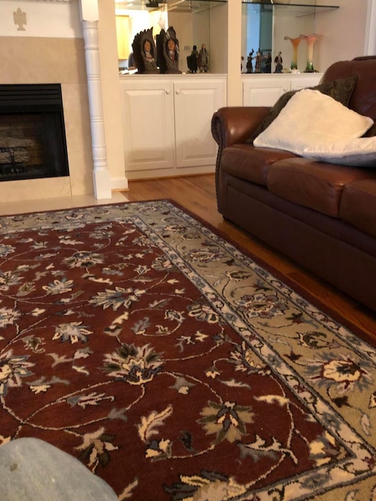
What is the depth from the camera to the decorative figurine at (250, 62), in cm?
474.2
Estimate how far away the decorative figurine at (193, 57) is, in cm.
458.2
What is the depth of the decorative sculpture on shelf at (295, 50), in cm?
477.3
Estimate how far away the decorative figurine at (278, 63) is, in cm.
481.1
